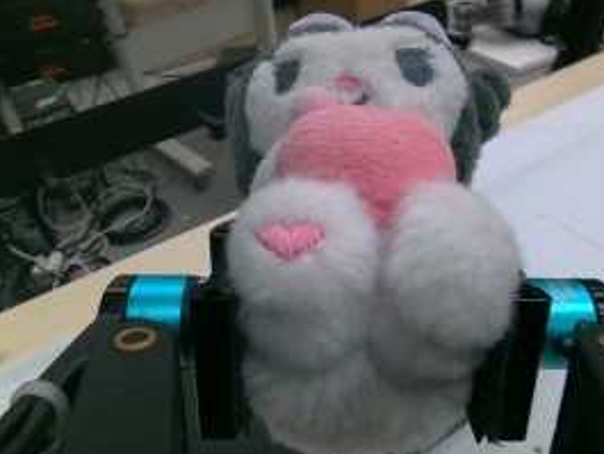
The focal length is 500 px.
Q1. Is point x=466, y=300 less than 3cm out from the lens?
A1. no

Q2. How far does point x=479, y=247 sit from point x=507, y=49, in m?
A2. Looks like 2.480m.

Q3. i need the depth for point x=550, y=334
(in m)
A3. Roughly 0.082m from the viewpoint.

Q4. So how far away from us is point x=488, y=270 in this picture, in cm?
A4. It's 6.7cm away.

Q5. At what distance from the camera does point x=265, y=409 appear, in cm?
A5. 7.6cm.

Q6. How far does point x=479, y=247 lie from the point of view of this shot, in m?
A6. The camera is 0.068m from point x=479, y=247.

